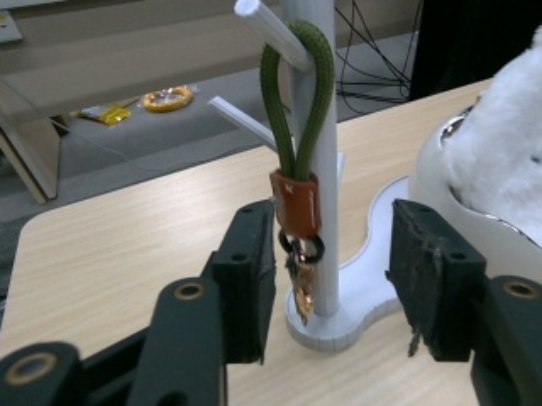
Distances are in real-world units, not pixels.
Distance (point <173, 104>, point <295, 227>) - 214.3 cm
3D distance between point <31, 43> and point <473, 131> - 145.3 cm
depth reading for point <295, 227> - 15.6 cm
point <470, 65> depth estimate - 133.7 cm
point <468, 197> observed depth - 20.4 cm
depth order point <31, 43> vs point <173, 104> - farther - point <173, 104>
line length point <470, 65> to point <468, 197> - 140.7 cm
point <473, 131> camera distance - 19.5 cm
